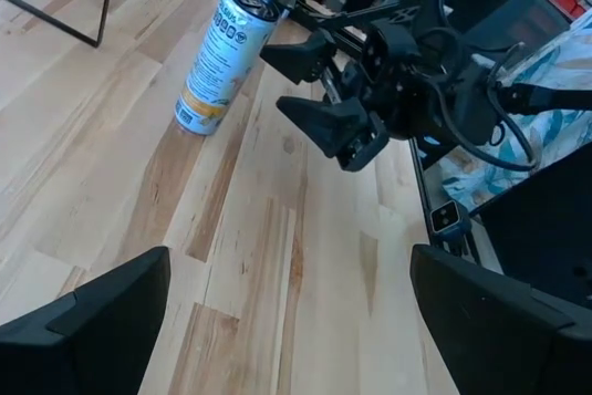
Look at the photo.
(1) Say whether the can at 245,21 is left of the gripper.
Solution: Yes
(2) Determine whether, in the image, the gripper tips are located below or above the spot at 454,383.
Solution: Above
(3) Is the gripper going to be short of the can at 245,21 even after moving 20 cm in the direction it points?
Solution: Yes
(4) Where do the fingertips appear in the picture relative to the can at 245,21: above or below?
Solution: Below
